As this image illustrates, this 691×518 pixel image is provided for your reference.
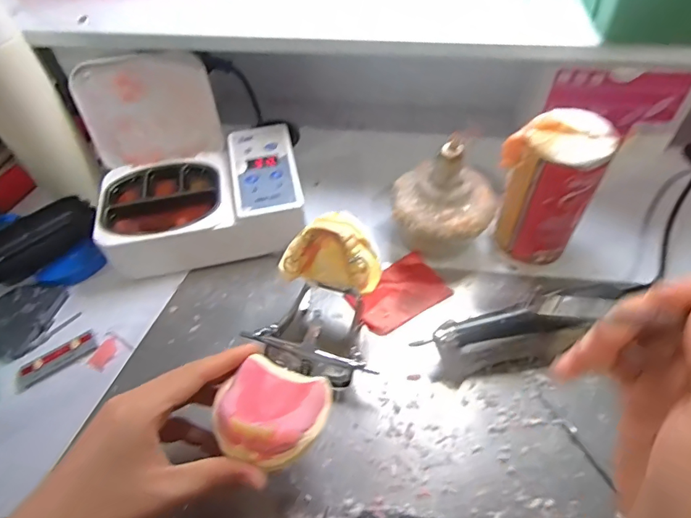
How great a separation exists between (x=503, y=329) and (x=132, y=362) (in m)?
0.303

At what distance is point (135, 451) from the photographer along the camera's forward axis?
0.251 metres

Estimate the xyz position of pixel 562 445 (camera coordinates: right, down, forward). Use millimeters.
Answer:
(156, 134, 330)

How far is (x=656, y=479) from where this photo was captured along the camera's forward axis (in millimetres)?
204

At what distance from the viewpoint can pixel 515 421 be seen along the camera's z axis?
0.342 m

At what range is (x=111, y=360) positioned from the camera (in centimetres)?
38.6

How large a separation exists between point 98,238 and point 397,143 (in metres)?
0.340

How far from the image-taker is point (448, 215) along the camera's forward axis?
0.391 meters

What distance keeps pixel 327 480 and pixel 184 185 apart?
30.6cm

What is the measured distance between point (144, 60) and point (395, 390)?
371 millimetres

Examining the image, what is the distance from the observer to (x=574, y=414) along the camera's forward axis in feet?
1.120

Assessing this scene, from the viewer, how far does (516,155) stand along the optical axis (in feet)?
1.183

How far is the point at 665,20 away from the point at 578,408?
0.962 feet

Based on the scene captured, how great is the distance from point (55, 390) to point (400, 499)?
28.0cm

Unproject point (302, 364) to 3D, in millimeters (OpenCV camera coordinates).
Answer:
(-34, 82, 357)

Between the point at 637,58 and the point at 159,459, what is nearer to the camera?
the point at 159,459

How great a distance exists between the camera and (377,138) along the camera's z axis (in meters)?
0.565

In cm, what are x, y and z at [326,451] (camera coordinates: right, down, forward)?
(-1.4, 14.0, 33.5)

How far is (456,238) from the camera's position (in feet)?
1.284

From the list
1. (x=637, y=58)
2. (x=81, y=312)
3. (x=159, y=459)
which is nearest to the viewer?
(x=159, y=459)

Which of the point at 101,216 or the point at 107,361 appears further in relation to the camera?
the point at 101,216

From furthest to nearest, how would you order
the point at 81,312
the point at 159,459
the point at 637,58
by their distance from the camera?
1. the point at 81,312
2. the point at 637,58
3. the point at 159,459

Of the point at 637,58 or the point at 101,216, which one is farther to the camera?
the point at 101,216
